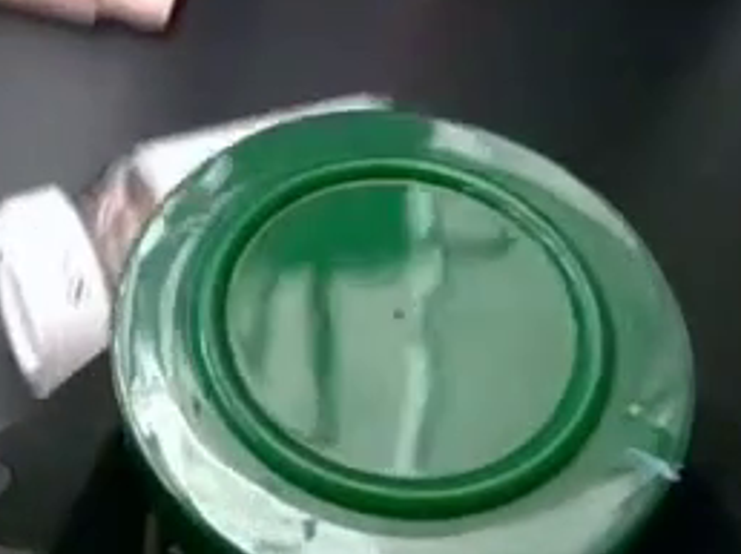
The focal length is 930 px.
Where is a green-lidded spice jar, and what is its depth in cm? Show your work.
Location: (400, 348)
Edge pixels: (124, 413), (690, 413)
Size in pixels = 690 - 124 = 566 px
Actual size: about 4.3 cm
Depth = focal length * actual size / size in pixels = 930 * 4.3 / 566 = 7.1 cm
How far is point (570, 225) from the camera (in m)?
0.080
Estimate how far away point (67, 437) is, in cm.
7.7
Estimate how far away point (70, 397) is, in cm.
8.5
